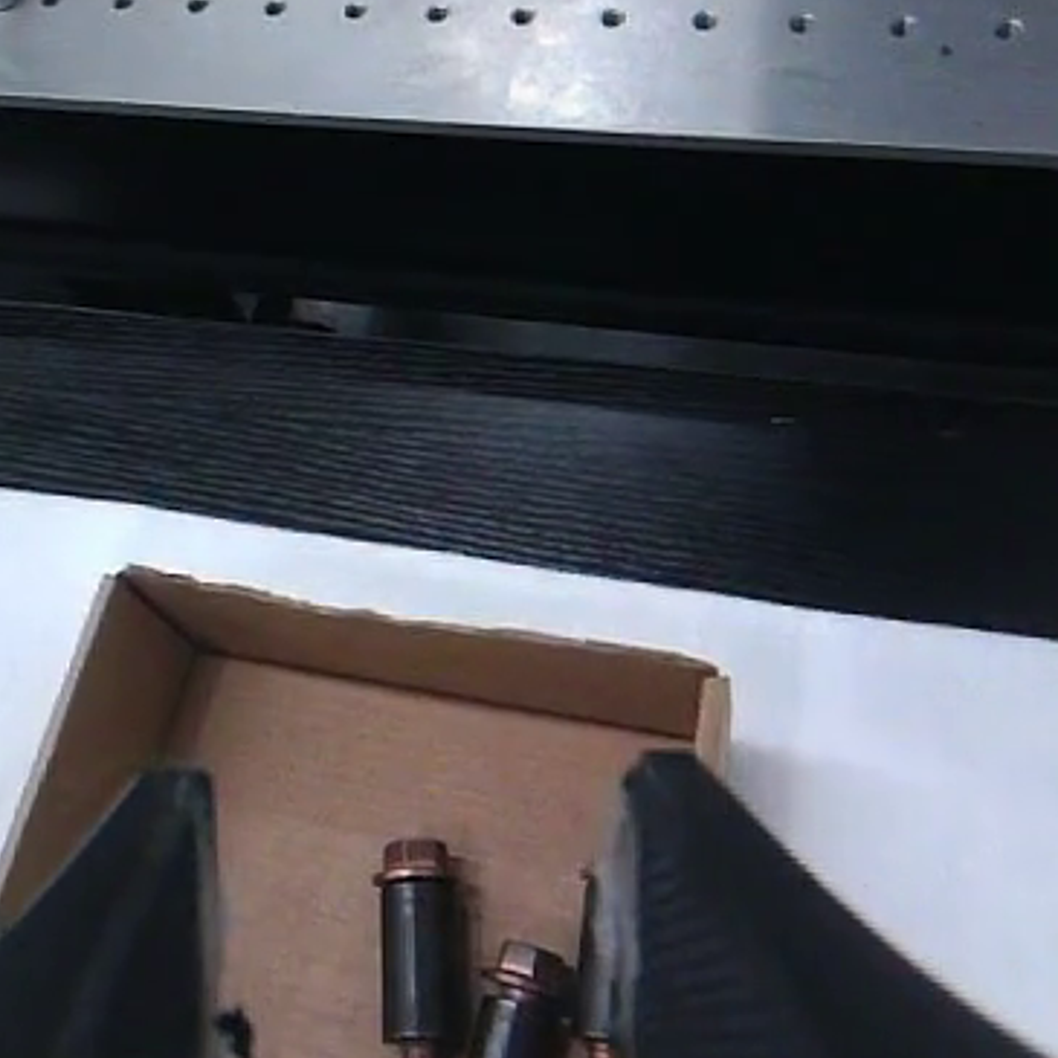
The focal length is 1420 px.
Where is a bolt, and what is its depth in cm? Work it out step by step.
Pixel: (421, 920)
Edges: (382, 1016), (458, 1012)
Span in the image = √((458 − 382)² + (1016 − 1012)²) = 76 px
Real span ≈ 1.7 cm
Distance from the camera = focal length × real span / span in the image = 1420 × 1.7 / 76 = 31.8 cm
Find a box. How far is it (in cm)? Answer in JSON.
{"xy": [352, 731], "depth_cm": 37.0}
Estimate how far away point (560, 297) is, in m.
0.425
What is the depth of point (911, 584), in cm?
35.6
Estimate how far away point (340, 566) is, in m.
0.391
